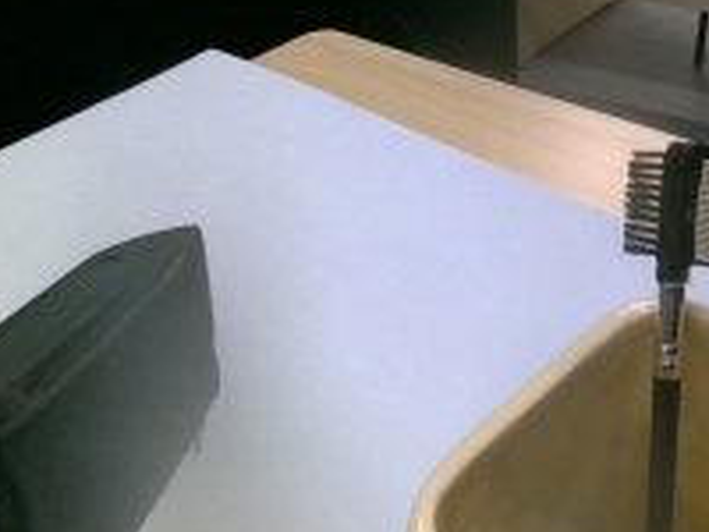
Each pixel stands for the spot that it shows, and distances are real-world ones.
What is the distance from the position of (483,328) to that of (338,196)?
0.138 metres

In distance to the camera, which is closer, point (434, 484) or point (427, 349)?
point (434, 484)

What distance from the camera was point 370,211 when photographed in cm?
41.1

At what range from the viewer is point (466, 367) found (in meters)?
0.311

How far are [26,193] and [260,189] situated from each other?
0.518ft

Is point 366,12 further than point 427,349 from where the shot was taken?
Yes

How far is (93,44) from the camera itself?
3.145 ft

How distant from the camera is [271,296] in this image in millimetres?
378

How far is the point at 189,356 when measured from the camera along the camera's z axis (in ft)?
0.292

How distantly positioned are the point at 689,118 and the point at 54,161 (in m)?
1.391

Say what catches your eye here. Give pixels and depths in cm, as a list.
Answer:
- thin black brush (675, 313): 15.3 cm

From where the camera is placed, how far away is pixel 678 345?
15.5 cm

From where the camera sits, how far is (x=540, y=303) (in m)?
0.327

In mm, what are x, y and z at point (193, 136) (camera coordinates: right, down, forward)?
(-102, -85, 524)

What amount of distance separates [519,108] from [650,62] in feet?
4.847

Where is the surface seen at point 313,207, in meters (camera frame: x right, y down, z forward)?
(-0.020, -0.032, 0.427)

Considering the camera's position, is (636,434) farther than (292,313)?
No

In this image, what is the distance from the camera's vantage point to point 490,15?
4.460 feet
